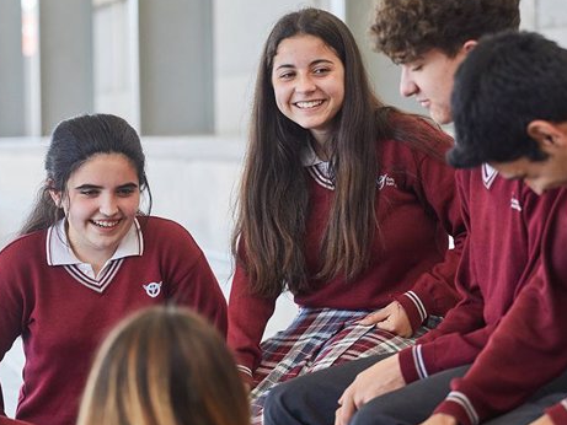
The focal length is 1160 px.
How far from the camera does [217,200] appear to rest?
6.19 m

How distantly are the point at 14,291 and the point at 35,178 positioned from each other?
27.5 ft

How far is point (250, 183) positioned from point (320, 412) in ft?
2.31

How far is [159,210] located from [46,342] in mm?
4547

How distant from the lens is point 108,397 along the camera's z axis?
142 cm

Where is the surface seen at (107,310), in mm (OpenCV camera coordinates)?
(-433, 241, 2855)

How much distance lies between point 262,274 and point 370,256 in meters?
0.27

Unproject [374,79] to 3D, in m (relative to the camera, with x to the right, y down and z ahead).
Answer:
(0.43, -0.63, 5.40)

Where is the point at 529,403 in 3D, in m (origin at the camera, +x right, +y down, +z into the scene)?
(0.43, 0.34, 2.04)

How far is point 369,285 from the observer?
9.16 ft

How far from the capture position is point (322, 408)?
2386 mm

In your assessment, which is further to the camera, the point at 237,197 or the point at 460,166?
the point at 237,197

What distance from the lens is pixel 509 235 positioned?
86.2 inches

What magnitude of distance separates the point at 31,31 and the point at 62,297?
14669mm

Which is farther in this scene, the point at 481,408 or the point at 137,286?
the point at 137,286

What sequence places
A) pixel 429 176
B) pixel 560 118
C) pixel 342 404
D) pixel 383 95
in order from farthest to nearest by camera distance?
pixel 383 95
pixel 429 176
pixel 342 404
pixel 560 118

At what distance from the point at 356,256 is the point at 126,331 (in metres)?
1.33

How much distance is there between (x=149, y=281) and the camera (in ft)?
9.46

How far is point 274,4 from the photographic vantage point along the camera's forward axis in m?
10.00

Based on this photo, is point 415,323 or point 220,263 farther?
point 220,263

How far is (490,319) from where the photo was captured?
2.27m

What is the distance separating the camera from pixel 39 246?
2.88 m

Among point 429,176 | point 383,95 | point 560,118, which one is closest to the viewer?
point 560,118
